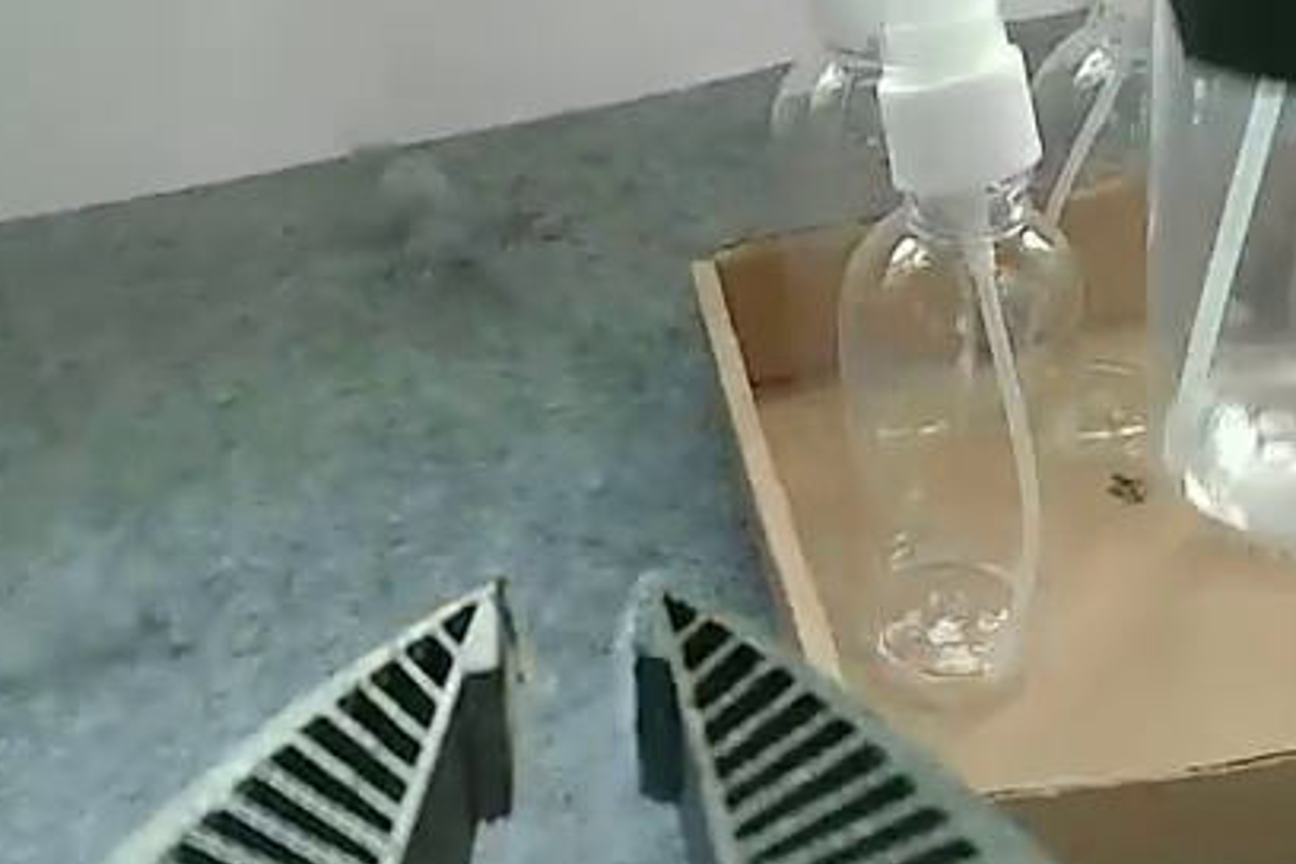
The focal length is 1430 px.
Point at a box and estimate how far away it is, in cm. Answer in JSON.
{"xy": [1234, 719], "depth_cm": 26.3}
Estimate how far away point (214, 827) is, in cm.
9.7
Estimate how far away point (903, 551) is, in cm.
27.4
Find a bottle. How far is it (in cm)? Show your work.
Location: (957, 322)
Endpoints: (843, 297), (1078, 297)
Size in pixels = 1078 − 843 = 235 px
Physical size ≈ 3.8 cm
Depth = focal length × physical size ÷ size in pixels = 1430 × 3.8 ÷ 235 = 23.1 cm
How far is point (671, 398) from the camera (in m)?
0.36
